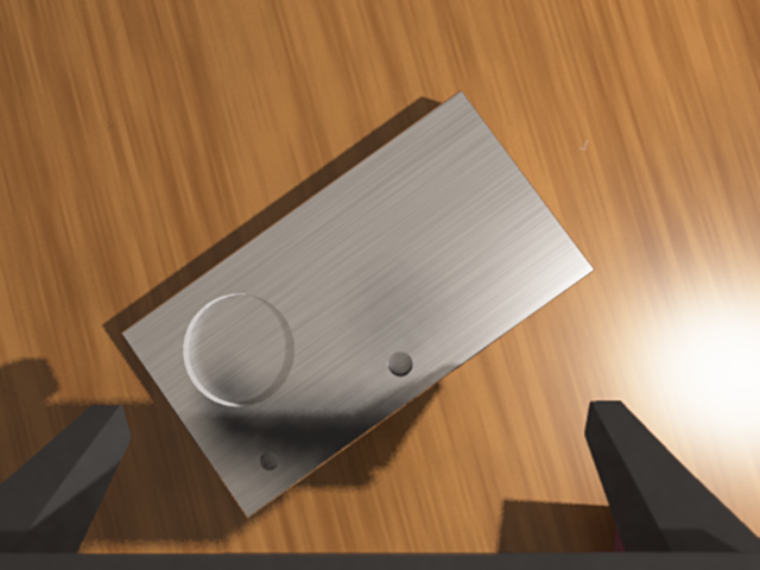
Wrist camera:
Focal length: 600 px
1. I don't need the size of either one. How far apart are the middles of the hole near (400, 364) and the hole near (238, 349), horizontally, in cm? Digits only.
5
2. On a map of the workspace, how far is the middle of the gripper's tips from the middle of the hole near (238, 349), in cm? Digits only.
4
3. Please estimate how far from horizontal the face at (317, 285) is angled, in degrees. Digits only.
0
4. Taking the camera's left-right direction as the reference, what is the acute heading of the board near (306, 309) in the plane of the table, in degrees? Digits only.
36
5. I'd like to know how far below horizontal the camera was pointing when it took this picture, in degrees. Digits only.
87
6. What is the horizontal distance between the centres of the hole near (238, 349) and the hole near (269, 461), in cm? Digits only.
3
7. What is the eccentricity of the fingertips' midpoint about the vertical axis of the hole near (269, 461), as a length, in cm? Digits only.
3
